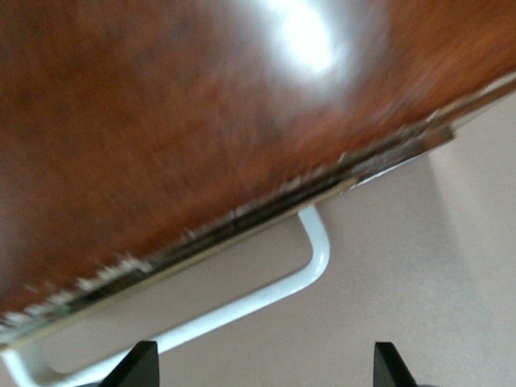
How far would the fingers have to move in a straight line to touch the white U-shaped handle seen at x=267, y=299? 15.0 cm
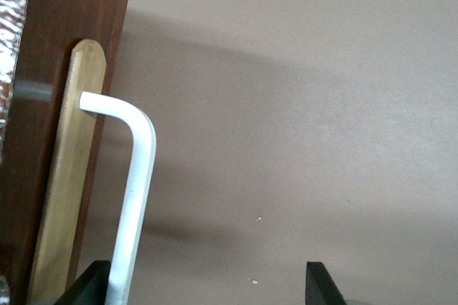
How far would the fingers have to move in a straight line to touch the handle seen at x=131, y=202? 6.2 cm
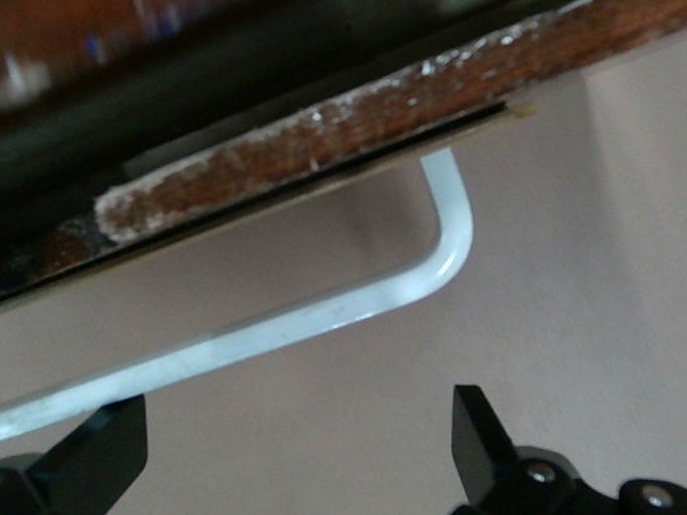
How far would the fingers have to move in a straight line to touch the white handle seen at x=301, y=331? 4.0 cm
